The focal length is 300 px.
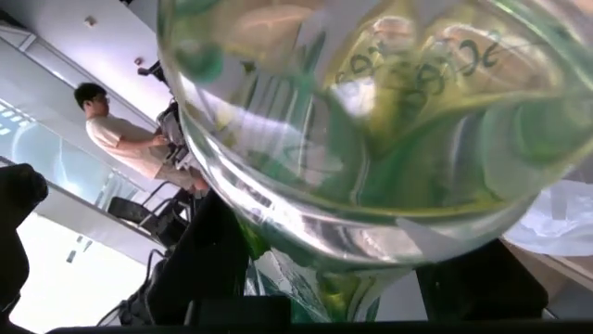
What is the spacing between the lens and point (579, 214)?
1.268 ft

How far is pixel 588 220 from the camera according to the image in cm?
38.1
